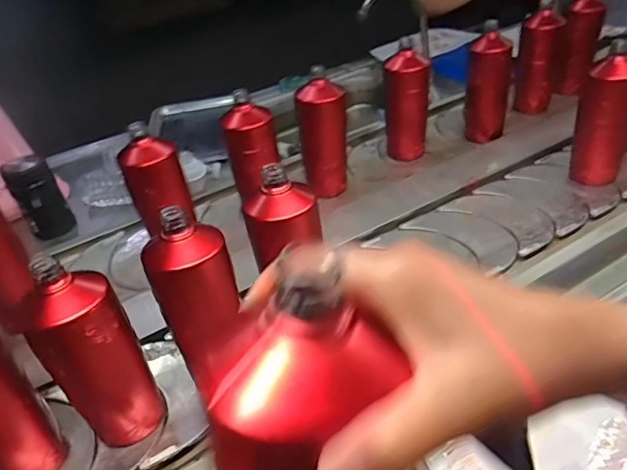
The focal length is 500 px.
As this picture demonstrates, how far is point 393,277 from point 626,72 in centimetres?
69.7

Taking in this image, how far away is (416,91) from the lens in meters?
0.86

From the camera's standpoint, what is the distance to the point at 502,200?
0.79 metres

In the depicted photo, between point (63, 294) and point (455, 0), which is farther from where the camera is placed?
point (455, 0)

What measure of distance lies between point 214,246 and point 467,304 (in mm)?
344

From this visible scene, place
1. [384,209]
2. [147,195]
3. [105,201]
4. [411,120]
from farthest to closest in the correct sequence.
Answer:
[105,201]
[411,120]
[384,209]
[147,195]

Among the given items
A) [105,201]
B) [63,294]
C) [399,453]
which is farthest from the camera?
[105,201]

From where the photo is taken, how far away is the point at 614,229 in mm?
688

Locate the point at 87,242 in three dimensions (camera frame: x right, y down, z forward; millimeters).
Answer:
(-366, 13, 815)

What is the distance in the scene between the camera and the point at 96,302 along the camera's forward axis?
44.1cm

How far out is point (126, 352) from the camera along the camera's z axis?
0.47 m

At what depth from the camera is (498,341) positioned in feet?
0.56

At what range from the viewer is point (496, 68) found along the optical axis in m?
0.88

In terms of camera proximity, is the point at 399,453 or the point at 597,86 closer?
the point at 399,453

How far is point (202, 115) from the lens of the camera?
1299 mm

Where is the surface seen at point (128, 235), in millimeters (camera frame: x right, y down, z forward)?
(-306, 2, 832)

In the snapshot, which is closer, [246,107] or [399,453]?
[399,453]

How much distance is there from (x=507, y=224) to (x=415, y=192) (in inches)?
6.13

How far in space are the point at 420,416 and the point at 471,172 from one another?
746 mm

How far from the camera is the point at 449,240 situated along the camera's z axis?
2.388 feet

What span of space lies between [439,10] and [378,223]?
1152 mm

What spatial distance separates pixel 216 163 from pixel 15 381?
0.65 m

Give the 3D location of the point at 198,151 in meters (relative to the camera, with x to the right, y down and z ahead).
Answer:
(-0.251, -0.180, 1.103)
